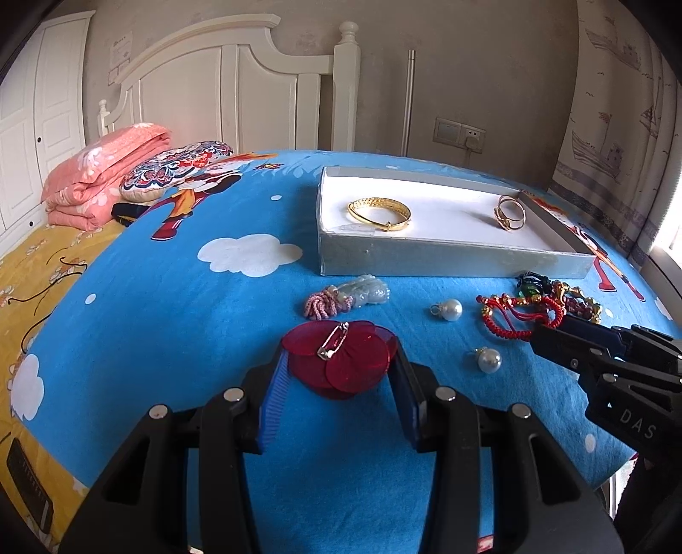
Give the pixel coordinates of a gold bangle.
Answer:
(380,213)

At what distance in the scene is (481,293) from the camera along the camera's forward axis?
17.6 centimetres

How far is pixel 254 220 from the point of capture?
24.6 centimetres

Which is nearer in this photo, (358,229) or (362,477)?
(362,477)

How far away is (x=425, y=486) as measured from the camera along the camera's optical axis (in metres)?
0.079

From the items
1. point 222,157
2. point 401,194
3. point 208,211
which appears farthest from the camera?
point 222,157

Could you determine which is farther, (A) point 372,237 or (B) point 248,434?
(A) point 372,237

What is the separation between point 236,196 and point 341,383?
278 mm

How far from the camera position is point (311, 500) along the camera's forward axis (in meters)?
0.076

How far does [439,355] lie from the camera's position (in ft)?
0.438

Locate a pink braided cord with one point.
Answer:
(327, 303)

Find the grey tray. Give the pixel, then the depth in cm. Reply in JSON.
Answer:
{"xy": [426, 258], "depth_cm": 17.4}

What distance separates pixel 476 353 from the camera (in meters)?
0.130

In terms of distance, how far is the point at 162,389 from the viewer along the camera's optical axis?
0.105m

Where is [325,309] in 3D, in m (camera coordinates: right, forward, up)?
(-0.008, 0.148, -0.016)

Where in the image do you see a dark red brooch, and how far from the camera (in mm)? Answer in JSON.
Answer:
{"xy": [341, 360], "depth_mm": 104}

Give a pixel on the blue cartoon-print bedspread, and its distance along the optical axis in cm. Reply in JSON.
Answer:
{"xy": [171, 298], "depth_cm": 15.6}

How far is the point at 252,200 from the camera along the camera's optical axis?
286mm

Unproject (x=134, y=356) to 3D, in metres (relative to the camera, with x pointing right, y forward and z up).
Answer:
(-0.123, 0.117, -0.046)

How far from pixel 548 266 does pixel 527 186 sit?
48.3 centimetres

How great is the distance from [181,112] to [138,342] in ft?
3.794

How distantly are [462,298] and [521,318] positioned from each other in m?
0.046
